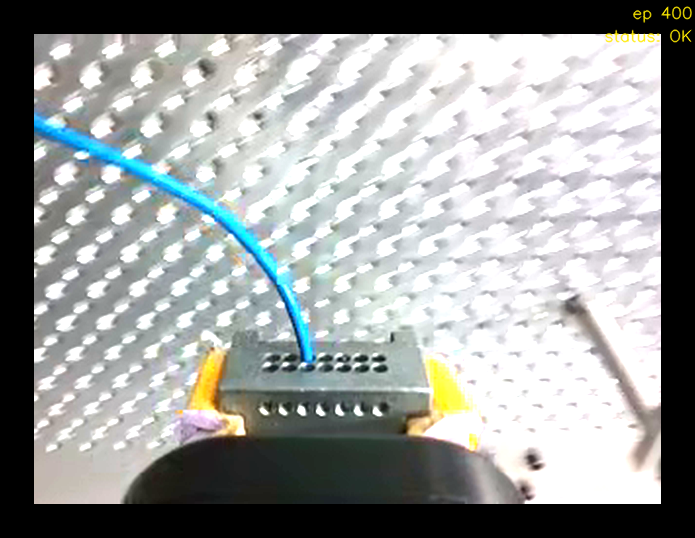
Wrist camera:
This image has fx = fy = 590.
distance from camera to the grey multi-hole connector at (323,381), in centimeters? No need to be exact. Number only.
11
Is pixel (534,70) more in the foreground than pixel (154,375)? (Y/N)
Y
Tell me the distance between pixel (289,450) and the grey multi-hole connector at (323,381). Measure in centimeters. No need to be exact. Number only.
3
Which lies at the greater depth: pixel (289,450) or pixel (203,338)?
pixel (203,338)
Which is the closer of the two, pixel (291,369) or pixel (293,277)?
pixel (291,369)
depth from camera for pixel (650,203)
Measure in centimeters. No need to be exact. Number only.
28
